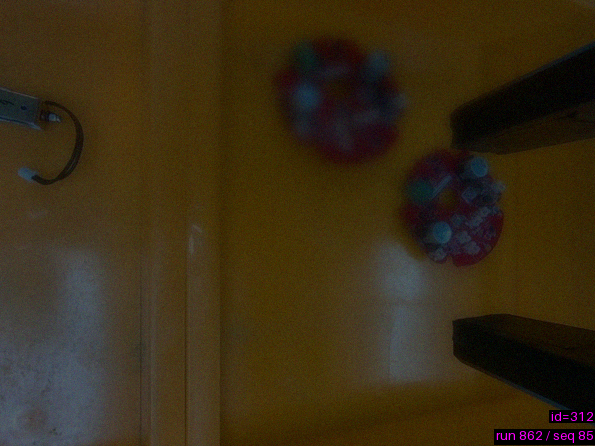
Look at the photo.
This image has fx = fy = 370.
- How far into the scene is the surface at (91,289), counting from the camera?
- 204 mm
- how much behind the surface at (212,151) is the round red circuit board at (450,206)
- 128 mm
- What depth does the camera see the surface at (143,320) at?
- 213 mm
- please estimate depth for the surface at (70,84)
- 202 mm
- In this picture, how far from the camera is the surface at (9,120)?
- 180 mm
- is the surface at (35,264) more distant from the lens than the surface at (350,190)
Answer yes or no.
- no
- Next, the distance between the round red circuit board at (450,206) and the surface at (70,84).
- 272 mm
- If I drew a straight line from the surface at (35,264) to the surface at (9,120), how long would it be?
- 75 mm
